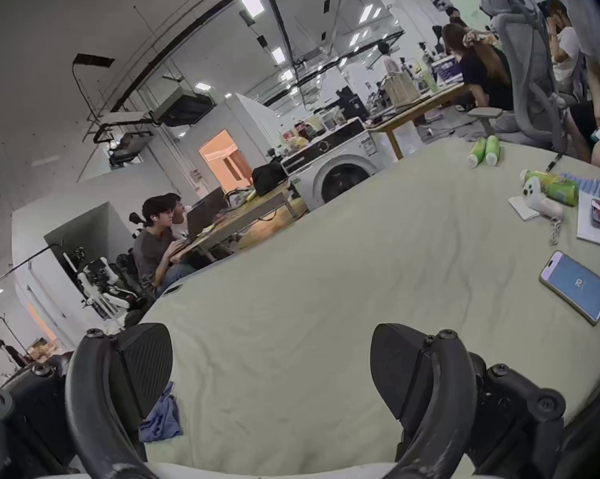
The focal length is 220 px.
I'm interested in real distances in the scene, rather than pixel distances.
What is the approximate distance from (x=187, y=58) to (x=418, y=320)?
7.800 metres

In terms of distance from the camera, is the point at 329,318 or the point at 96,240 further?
the point at 96,240

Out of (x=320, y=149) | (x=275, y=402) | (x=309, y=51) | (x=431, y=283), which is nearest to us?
(x=275, y=402)

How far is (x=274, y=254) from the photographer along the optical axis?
0.937 metres

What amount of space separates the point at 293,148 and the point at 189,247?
975 millimetres

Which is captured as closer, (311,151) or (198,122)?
(311,151)

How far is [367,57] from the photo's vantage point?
6.176m

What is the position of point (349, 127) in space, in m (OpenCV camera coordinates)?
(0.322, -0.673, 1.227)

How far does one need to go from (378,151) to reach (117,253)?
587.3 centimetres

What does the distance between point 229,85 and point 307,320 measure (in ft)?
28.612

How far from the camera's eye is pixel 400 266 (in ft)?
1.528

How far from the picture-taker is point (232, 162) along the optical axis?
20.126 feet

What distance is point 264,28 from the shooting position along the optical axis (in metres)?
5.106

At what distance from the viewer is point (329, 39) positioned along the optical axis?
19.441 feet

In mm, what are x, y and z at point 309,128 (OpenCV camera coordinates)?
(87, -825, 1516)

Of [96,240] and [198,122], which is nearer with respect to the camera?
[96,240]

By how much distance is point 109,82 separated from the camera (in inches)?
125.45

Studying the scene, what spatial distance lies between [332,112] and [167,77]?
279.04 inches

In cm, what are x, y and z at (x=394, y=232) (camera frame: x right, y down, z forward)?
(26.1, -1.6, 58.2)

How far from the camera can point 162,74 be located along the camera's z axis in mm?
4531

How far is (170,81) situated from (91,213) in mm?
5053

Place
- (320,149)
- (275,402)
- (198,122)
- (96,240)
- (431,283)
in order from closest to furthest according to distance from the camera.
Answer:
(275,402) → (431,283) → (320,149) → (96,240) → (198,122)

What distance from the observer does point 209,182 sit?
609.7cm
